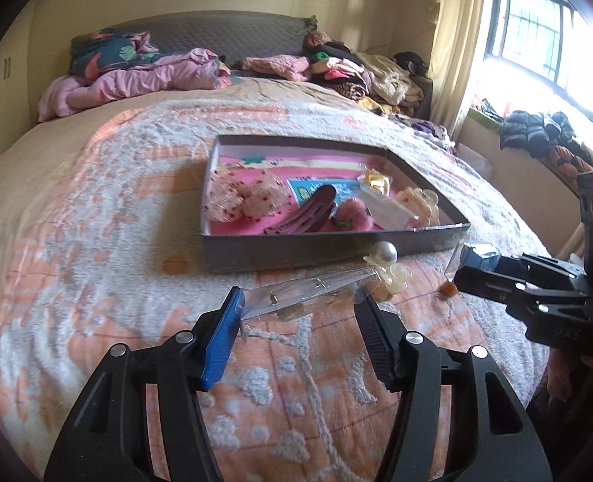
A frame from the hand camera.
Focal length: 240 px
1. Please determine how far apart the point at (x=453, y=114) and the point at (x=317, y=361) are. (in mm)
1942 mm
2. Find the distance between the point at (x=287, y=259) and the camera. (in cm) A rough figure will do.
19 cm
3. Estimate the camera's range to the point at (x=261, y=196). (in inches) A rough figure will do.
8 in
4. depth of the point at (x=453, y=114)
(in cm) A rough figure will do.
130 cm
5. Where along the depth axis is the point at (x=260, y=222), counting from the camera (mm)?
226 mm
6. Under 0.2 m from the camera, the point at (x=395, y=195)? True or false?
false
